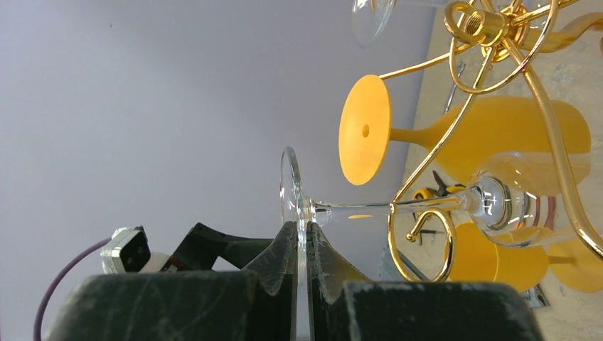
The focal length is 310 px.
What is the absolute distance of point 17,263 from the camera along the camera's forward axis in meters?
0.694

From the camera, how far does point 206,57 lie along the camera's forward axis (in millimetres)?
662

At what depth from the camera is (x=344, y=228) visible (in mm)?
831

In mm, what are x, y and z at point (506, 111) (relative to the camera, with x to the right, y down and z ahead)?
(144, -46, 220)

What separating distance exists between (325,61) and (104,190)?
58.0 cm

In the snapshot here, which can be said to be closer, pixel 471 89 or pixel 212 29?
pixel 471 89

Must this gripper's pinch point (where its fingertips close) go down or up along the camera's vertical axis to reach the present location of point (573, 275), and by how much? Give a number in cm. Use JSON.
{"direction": "down", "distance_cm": 10.2}

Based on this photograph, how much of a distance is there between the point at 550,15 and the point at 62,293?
3.180ft

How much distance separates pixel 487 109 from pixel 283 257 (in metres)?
0.203

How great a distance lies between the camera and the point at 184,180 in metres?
0.718

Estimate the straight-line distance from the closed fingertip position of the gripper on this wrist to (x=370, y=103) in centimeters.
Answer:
10.7

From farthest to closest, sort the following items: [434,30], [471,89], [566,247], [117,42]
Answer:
[434,30] → [117,42] → [566,247] → [471,89]

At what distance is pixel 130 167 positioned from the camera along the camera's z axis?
27.15 inches

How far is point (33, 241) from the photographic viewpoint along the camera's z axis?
68.9 centimetres

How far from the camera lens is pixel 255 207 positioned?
76.6cm

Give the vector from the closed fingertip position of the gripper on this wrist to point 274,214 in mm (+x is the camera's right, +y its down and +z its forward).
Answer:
(-80, 75, 632)

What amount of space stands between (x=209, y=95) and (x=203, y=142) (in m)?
0.106

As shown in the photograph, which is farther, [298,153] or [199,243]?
[298,153]

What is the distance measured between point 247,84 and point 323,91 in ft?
0.583

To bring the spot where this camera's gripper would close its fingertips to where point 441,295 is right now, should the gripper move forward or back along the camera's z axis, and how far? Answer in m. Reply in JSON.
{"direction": "back", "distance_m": 0.116}

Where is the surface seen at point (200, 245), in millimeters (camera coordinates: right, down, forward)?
(-138, 91, 397)

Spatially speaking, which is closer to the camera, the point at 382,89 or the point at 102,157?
the point at 382,89

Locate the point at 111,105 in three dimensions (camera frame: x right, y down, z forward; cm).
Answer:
(-41.8, -14.8, 65.2)

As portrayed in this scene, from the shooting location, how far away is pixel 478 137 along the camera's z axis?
215 mm

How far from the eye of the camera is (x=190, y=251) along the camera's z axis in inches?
15.27

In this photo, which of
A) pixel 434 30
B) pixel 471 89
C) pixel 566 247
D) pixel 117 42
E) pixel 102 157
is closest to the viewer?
pixel 471 89

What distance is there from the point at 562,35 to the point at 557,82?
0.366 meters
